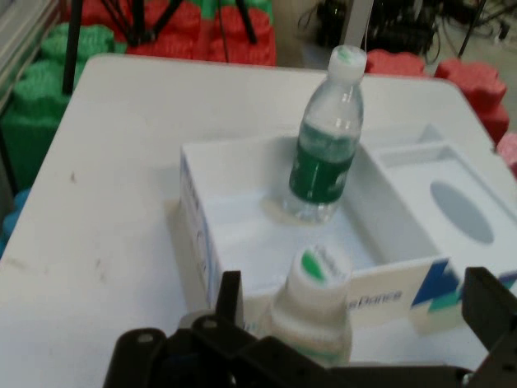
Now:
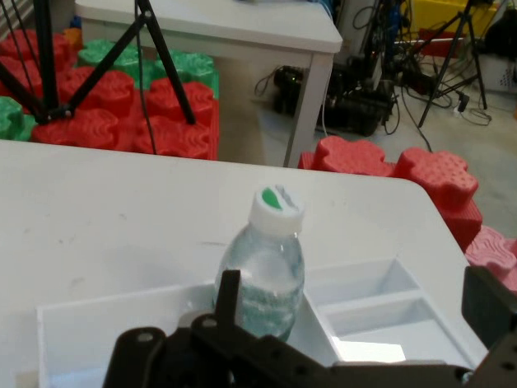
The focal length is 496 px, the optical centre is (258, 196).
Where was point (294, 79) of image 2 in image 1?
[336, 10]
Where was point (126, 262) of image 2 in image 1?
[222, 138]
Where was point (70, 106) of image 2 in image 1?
[154, 31]
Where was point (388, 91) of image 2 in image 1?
[429, 19]
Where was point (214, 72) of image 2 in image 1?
[268, 0]
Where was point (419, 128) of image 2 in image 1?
[459, 57]
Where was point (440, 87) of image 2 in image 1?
[482, 15]
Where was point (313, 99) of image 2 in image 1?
[357, 24]
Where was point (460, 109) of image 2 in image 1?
[501, 37]
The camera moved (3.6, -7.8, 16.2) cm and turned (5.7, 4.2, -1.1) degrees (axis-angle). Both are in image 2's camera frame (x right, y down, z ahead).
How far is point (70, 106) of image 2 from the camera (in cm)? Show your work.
Match in image 1: (154, 31)
Lens distortion: small
Corrected for the turn = (154, 31) rotated by (-5.7, -4.2, 1.1) degrees = (122, 80)
Parallax in x = 122 - 70 = 52 px
Pixels from centre = 122 - 258 = -136 px
Depth = (focal length × move right - pixels from centre × move ahead) / parallax = (496 × 3.6 - (-136) × 16.2) / 52 = (1785.6 - (-2203.2)) / 52 = 3988.8 / 52 = 76.7 cm
